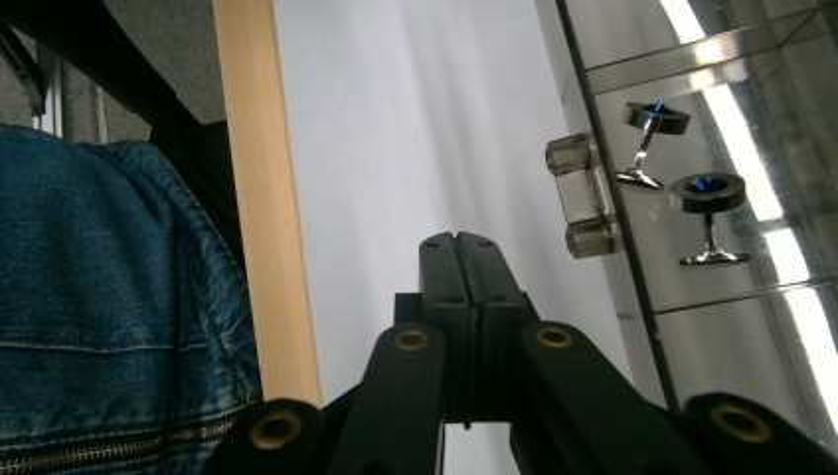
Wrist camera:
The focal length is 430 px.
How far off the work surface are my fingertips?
9.4cm.
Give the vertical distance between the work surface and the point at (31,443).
2.5cm.
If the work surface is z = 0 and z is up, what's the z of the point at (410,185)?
0.0cm.
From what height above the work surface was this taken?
20.5cm.
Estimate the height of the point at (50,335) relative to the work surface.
1.7cm.
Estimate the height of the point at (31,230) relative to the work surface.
1.6cm.
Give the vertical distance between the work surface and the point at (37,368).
2.3cm.
